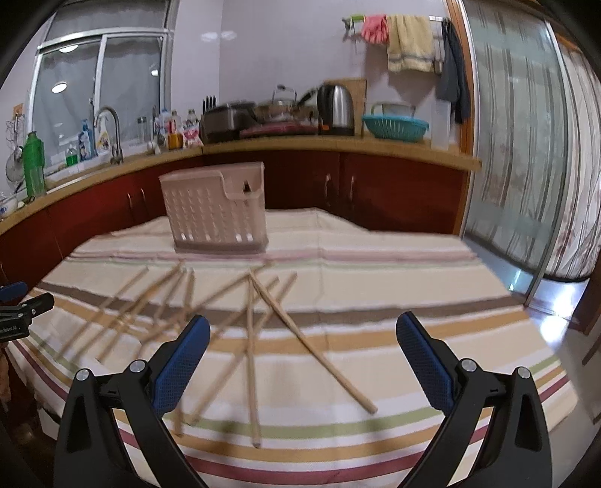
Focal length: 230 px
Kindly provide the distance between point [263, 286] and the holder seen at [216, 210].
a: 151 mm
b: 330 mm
a
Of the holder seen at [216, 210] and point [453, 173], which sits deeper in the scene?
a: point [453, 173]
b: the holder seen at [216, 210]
a
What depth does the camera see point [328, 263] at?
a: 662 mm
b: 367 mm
b
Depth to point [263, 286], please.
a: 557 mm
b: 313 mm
b
